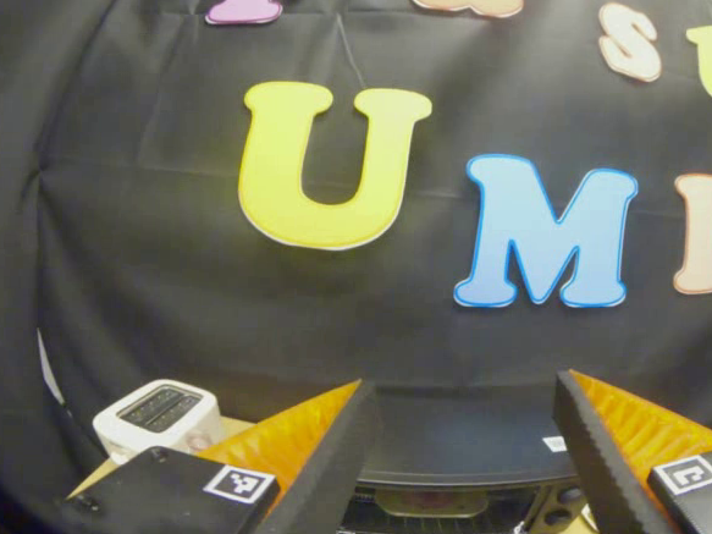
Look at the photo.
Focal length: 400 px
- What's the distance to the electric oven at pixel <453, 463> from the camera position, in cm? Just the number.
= 40.8
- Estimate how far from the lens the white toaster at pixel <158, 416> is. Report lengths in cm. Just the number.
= 49.3
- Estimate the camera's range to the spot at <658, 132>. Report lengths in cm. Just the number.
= 60.2
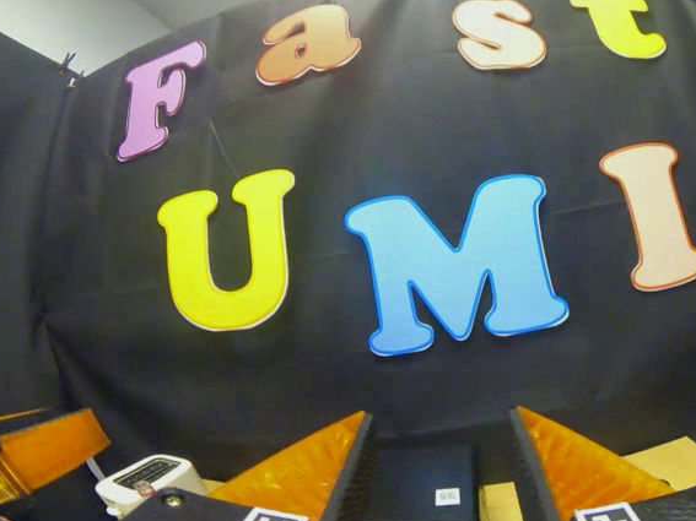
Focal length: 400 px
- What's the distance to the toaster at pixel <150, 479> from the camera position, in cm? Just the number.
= 52.7
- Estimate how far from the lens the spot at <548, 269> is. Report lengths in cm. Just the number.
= 59.8
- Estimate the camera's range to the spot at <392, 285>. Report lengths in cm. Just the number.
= 66.5
